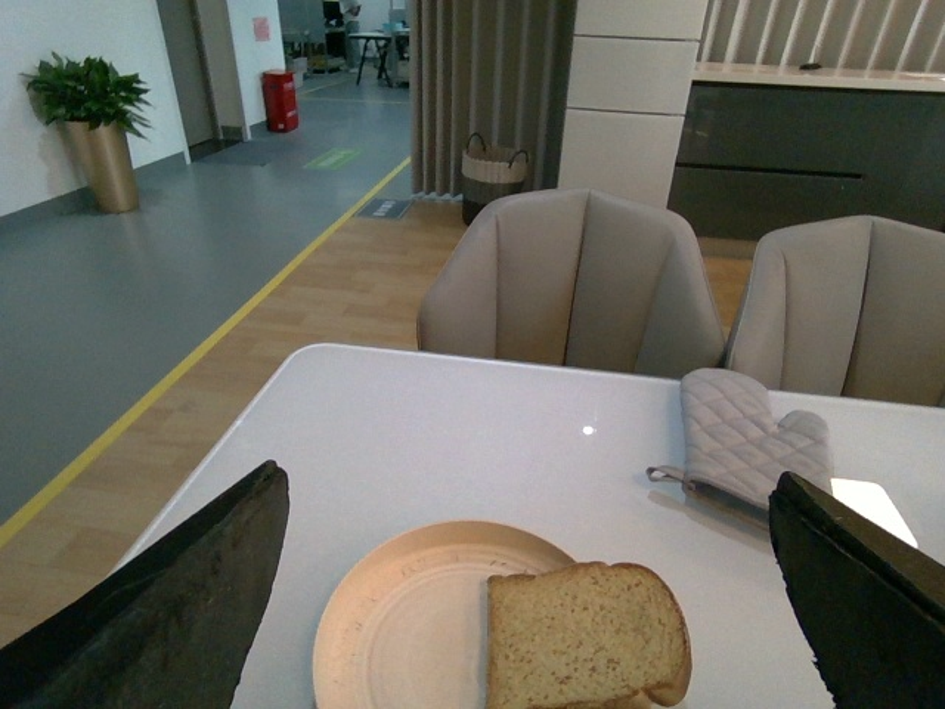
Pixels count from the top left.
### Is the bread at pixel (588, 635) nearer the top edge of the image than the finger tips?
No

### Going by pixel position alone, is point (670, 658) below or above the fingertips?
Below

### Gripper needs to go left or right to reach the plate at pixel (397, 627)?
left

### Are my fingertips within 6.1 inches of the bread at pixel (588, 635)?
No

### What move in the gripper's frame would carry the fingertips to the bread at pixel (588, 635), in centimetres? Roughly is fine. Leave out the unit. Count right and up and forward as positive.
(7, -30, 18)

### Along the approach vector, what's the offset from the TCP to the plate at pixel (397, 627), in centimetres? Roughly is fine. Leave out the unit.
22

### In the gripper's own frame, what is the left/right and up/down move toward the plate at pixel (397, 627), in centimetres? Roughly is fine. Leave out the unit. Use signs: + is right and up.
(-7, -34)

